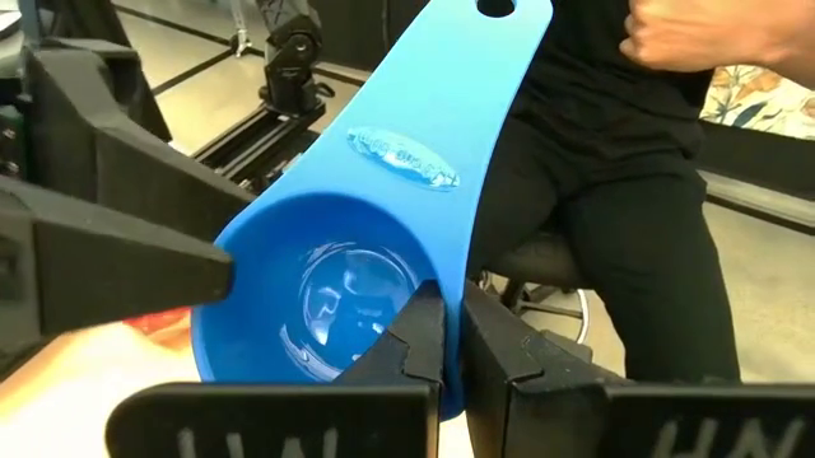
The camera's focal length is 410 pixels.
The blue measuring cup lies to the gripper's left.
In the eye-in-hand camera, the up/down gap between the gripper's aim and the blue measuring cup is 0.016 m up.
